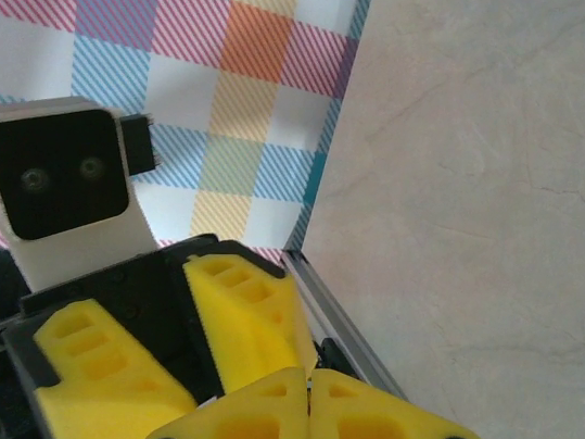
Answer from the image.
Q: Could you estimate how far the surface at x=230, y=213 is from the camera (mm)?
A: About 676 mm
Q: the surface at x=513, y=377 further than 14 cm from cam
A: Yep
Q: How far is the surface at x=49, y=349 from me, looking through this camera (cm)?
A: About 12 cm
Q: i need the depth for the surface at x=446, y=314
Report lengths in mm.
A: About 369 mm
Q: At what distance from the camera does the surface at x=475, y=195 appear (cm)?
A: About 35 cm
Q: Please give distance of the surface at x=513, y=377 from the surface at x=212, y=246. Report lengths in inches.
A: About 10 in
